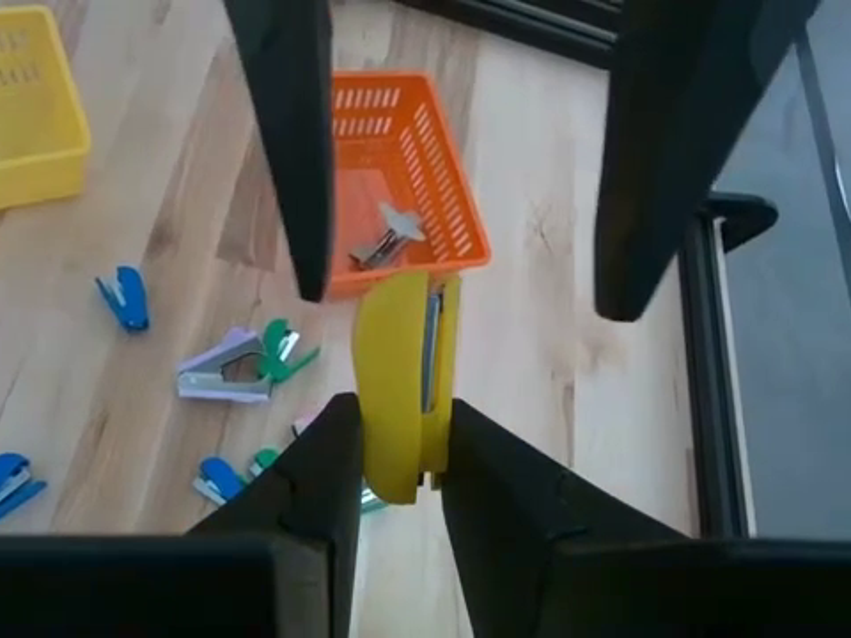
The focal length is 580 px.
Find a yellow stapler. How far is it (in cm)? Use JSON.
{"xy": [410, 307], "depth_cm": 9.3}
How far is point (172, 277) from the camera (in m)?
0.37
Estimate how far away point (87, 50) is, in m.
0.42
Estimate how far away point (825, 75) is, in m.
2.17
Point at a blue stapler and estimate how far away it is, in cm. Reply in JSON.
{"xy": [4, 486], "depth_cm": 29.2}
